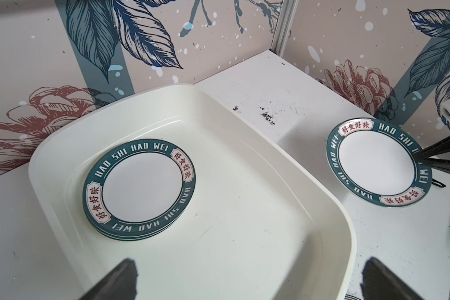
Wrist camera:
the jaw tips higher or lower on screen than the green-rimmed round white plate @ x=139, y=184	lower
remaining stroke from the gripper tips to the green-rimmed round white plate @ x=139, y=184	27.1 cm
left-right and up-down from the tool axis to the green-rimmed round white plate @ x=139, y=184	19.5 cm left and 17.1 cm down
